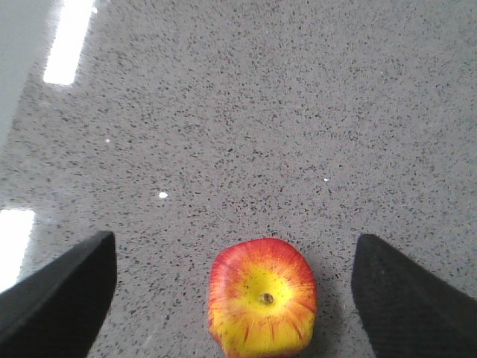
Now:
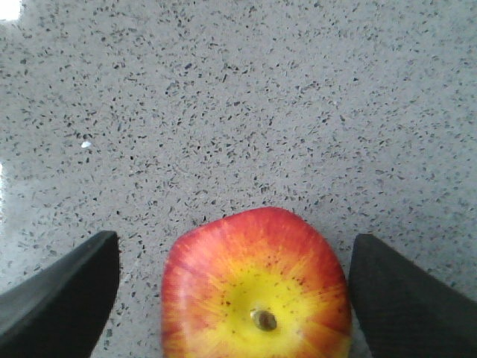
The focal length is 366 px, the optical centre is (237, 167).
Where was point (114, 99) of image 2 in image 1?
[182, 168]
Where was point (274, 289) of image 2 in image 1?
[273, 282]
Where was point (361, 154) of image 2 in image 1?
[341, 216]
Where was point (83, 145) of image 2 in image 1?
[161, 196]
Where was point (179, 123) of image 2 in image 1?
[221, 186]
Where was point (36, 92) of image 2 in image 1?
[136, 161]
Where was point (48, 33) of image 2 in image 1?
[146, 125]
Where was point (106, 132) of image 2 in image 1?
[176, 188]
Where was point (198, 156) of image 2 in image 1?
[232, 208]
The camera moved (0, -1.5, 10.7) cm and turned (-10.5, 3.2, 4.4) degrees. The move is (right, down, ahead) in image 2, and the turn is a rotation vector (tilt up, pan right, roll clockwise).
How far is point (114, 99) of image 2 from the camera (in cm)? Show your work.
Match in image 1: (182, 168)
Lens distortion: small
Corrected for the turn = (182, 168) rotated by (10.5, -3.2, -4.4) degrees = (157, 105)
Shift in x = 157 − 114 = 43 px
Pixels from centre = 157 − 237 = -80 px
Depth = (focal length × move right − pixels from centre × move ahead) / shift = (366 × 0 − (-80) × 10.7) / 43 = (0 − (-856)) / 43 = 856 / 43 = 19.9 cm
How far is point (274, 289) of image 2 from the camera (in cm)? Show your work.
Match in image 1: (273, 282)
Lens distortion: small
Corrected for the turn = (273, 282) rotated by (10.5, -3.2, -4.4) degrees = (257, 209)
Shift in y = 209 − 289 = -80 px
Pixels from centre = 209 − 167 = 42 px
Depth = (focal length × move down − pixels from centre × move ahead) / shift = (366 × (-1.5) − 42 × 10.7) / (-80) = (-549 − 449.4) / (-80) = -998.4 / (-80) = 12.5 cm
